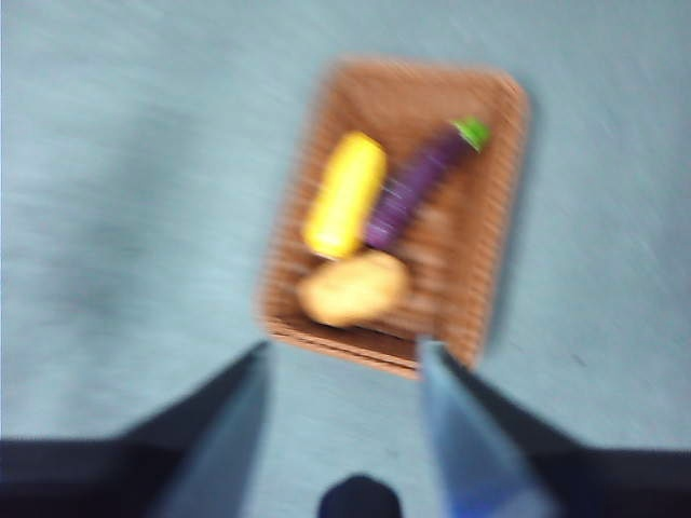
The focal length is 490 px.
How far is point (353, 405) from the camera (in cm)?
45.3
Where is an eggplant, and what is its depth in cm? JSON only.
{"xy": [466, 135], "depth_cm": 48.1}
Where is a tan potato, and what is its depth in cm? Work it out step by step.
Position in the image: (349, 291)
Edges: (345, 260), (363, 321)
Apparent span = sqrt((363 - 345)^2 + (321 - 260)^2) = 64 px
Real span: about 5.7 cm
Depth = focal length * real span / apparent span = 490 * 5.7 / 64 = 43.6 cm
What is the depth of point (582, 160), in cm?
49.4
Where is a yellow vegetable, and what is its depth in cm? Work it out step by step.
Position in the image: (356, 167)
Edges: (325, 256), (367, 136)
Apparent span = sqrt((367 - 325)^2 + (256 - 136)^2) = 127 px
Real span: about 12.9 cm
Depth = focal length * real span / apparent span = 490 * 12.9 / 127 = 49.8 cm
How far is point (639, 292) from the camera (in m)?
0.446
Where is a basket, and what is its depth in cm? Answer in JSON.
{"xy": [396, 101], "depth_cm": 50.9}
